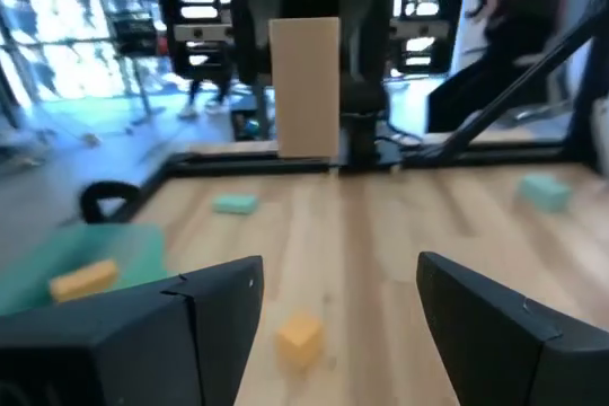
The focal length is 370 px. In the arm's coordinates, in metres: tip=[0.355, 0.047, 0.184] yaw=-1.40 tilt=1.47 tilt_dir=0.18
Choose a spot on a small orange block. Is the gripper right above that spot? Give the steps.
Small orange block: at (300, 337)
Going straight down, the gripper lands: below the image
Gap right in the image ≈ -0.027 m
Gap up in the image ≈ 0.133 m
Image right, in the arm's axes = (cos(yaw), sin(yaw)) = (cos(-1.40), sin(-1.40)) = (0.170, -0.985)
Image up, in the arm's axes = (-sin(yaw), cos(yaw)) = (0.985, 0.170)
Move = gap right × image right + gap up × image up = -0.027 × (0.170, -0.985) + 0.133 × (0.985, 0.170) = (0.126, 0.049) m
New position = tip + move = (0.355, 0.047) + (0.126, 0.049) = (0.481, 0.096) m
Distance to move = √(0.126² + 0.049²) = 0.135 m
Lined up (within 0.02 m)? 0.135 ≥ 0.02, so no
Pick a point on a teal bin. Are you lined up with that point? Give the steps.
Teal bin: at (80, 246)
Going straight down, the gripper lands: below the image
Gap right in the image ≈ -0.281 m
Gap up in the image ≈ 0.265 m
Image right, in the arm's axes = (cos(yaw), sin(yaw)) = (cos(-1.40), sin(-1.40)) = (0.170, -0.985)
Image up, in the arm's axes = (-sin(yaw), cos(yaw)) = (0.985, 0.170)
Move = gap right × image right + gap up × image up = -0.281 × (0.170, -0.985) + 0.265 × (0.985, 0.170) = (0.213, 0.322) m
New position = tip + move = (0.355, 0.047) + (0.213, 0.322) = (0.568, 0.369) m
Distance to move = √(0.213² + 0.322²) = 0.386 m
Lined up (within 0.02 m)? 0.386 ≥ 0.02, so no
